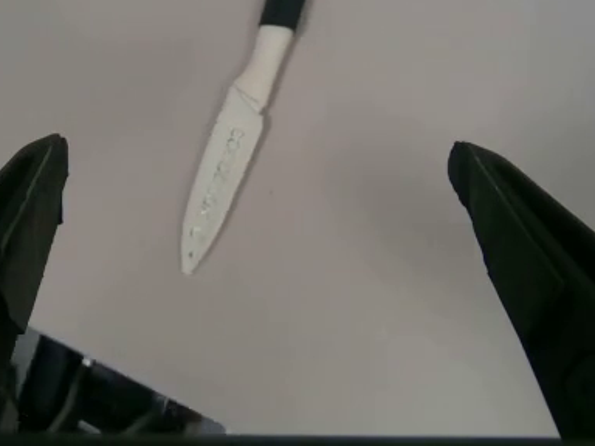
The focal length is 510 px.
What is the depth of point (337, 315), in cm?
28.4
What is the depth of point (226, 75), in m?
0.31
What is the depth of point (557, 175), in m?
0.27
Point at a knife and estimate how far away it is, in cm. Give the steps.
Position in the image: (234, 137)
Edges: (225, 99), (263, 114)
Span in the image = √((263 − 225)² + (114 − 99)²) = 41 px
Real span ≈ 2.4 cm
Distance from the camera = focal length × real span ÷ span in the image = 510 × 2.4 ÷ 41 = 29.9 cm
